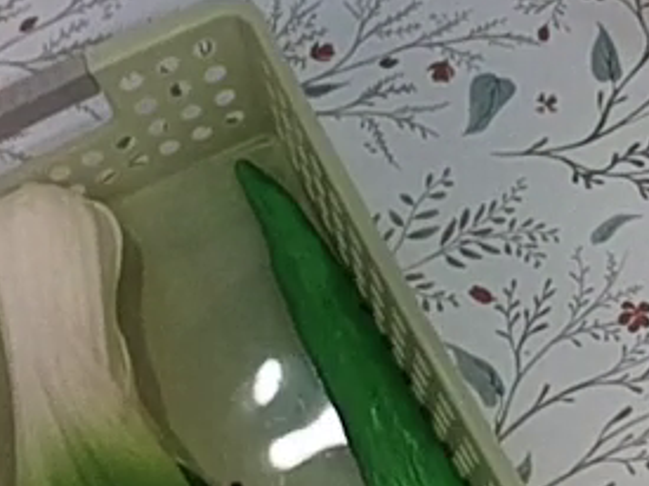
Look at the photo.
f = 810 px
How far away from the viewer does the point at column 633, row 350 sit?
29.7cm
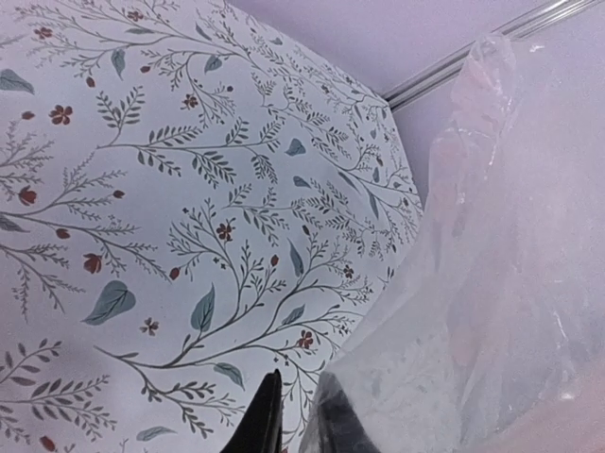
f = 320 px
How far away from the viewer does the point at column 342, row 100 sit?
43.1cm
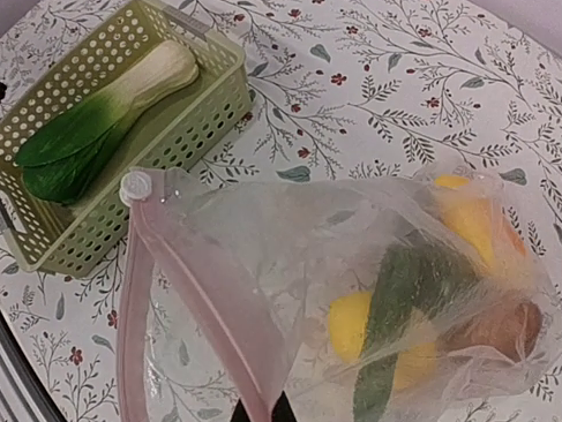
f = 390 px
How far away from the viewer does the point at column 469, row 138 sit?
37.2cm
